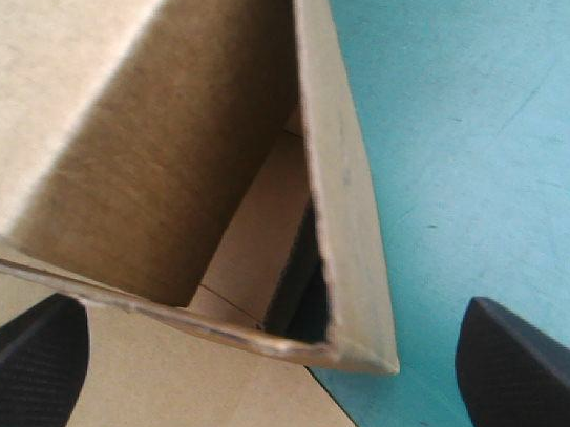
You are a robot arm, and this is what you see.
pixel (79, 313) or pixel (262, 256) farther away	Pixel (262, 256)
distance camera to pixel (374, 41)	28.2 cm
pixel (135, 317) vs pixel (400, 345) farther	Pixel (135, 317)
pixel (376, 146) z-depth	27.1 cm
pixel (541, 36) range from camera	26.0 cm
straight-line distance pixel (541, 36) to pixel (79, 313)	25.0 cm
